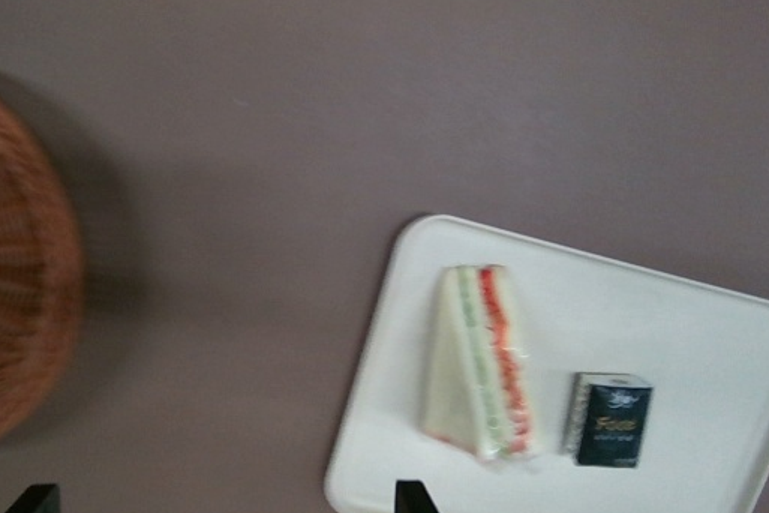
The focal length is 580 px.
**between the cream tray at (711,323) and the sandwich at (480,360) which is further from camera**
the cream tray

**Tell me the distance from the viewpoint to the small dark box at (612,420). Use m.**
0.446 metres

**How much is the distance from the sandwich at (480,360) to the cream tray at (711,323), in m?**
0.223 metres

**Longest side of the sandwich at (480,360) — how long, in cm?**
13.8 centimetres

